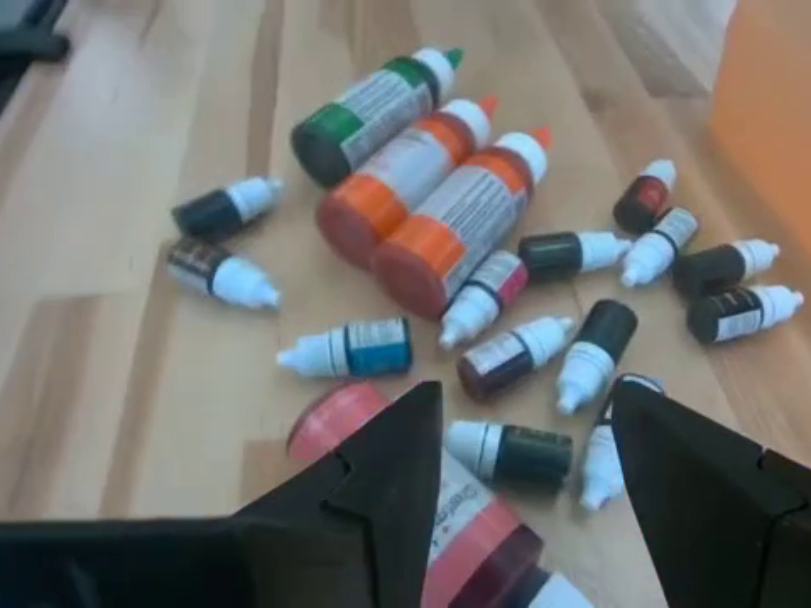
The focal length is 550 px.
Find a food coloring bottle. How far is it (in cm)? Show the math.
Pixel: (364, 210)
Edges: (386, 146), (431, 190)
Size in pixels = sqrt((431 - 386)^2 + (190 - 146)^2) = 63 px
Real size: about 2.7 cm
Depth = focal length * real size / size in pixels = 550 * 2.7 / 63 = 23.6 cm
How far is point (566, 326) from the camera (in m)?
0.209
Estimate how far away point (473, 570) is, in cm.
13.8
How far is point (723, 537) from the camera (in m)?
0.068
